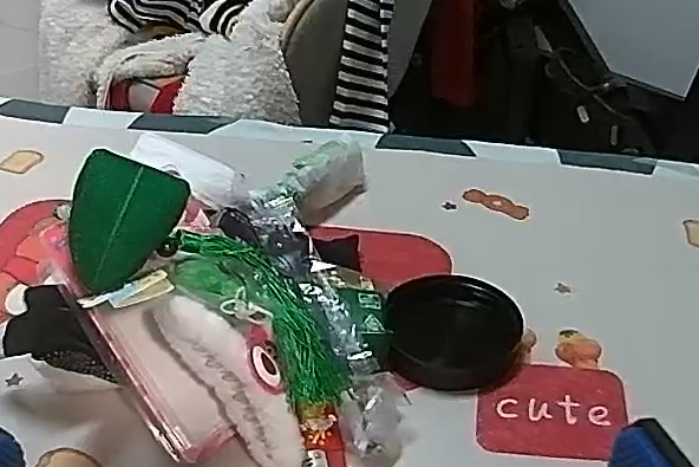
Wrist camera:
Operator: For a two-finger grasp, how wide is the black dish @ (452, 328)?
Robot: For the black dish @ (452, 328), the width is 8.4 cm.
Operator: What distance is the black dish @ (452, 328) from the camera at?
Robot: The estimated depth of the black dish @ (452, 328) from the camera is 45.0 cm.
